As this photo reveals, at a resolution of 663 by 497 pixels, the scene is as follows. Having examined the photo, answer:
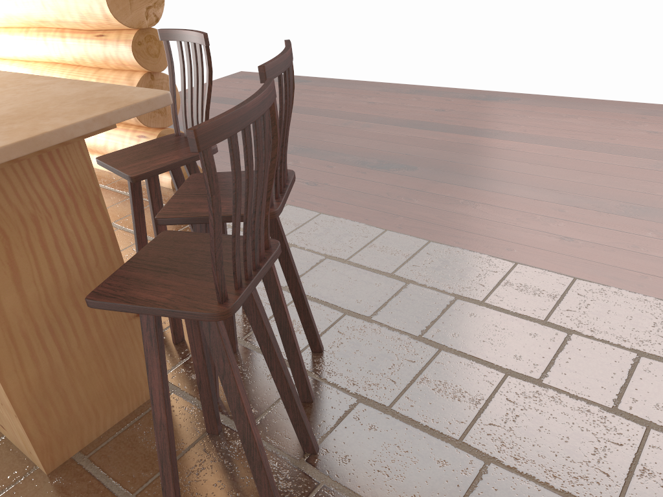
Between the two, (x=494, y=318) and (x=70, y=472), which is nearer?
(x=70, y=472)

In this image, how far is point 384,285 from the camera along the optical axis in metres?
2.97

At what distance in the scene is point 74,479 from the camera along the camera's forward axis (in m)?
2.08

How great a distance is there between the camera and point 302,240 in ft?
11.5

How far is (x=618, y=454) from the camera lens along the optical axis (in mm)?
1932

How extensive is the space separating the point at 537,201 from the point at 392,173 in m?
1.10

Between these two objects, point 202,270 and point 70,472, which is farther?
point 70,472

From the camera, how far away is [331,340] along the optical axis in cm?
262

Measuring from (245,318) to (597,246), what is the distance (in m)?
1.91

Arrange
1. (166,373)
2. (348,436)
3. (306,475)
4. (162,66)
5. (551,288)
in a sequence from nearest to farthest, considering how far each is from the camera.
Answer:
(166,373), (306,475), (348,436), (551,288), (162,66)

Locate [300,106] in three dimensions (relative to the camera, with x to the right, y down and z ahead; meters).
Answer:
(-0.33, -1.52, 6.15)

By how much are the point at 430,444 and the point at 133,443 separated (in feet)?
3.67

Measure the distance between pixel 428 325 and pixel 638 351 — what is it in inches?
34.0

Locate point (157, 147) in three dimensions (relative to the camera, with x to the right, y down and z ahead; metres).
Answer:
(-0.78, -0.45, 2.58)

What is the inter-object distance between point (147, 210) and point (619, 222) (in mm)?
3090

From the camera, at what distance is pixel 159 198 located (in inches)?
97.6

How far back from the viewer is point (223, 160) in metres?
4.90

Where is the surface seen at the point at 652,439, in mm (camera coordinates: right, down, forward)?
(1101, 656, 1970)

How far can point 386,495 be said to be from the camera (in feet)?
6.19

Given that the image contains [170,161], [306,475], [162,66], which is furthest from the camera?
[162,66]

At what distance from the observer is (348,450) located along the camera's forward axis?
2.06 m

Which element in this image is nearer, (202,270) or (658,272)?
(202,270)

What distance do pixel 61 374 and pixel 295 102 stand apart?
4.75 m
